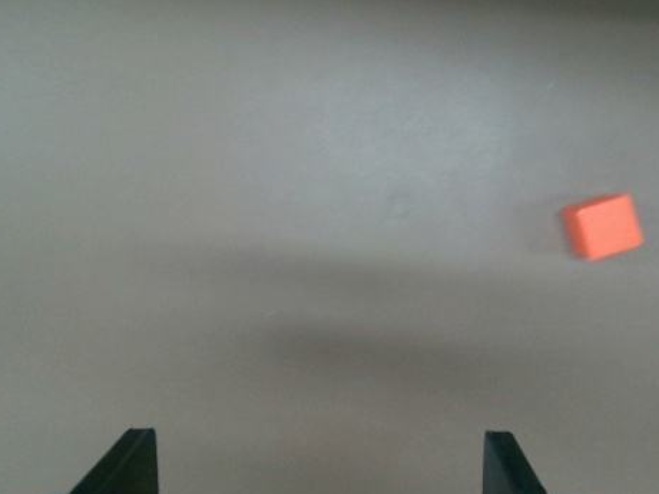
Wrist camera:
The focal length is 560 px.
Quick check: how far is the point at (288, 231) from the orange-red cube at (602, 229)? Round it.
roughly 0.31 m
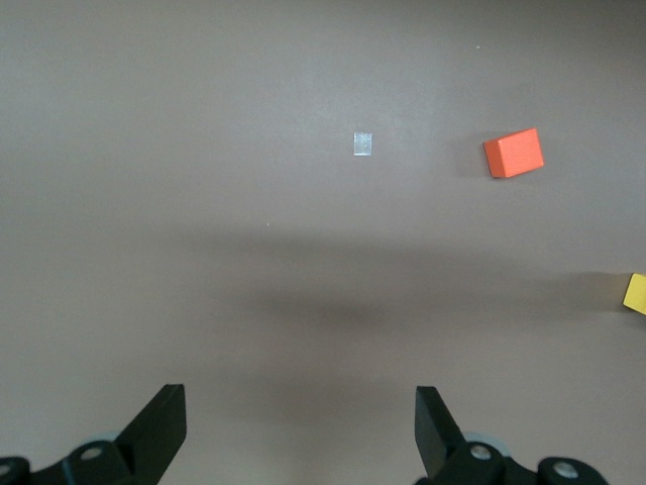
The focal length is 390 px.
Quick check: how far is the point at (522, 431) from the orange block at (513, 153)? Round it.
roughly 0.44 m
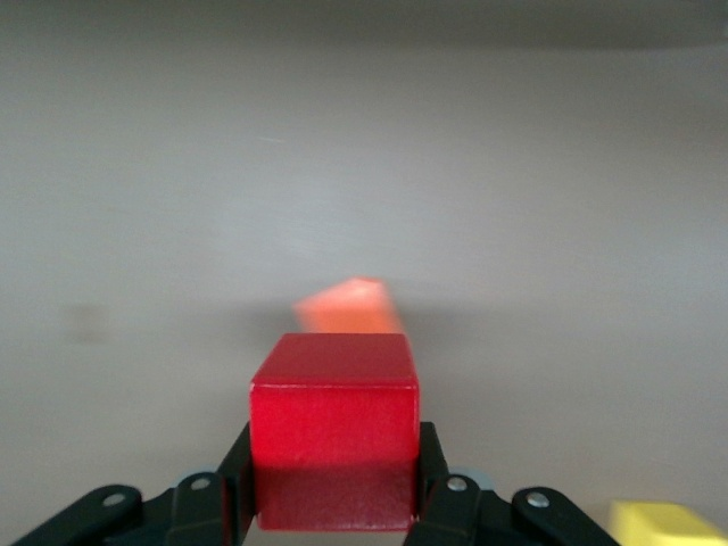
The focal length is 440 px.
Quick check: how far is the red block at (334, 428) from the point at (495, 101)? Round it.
roughly 0.29 m
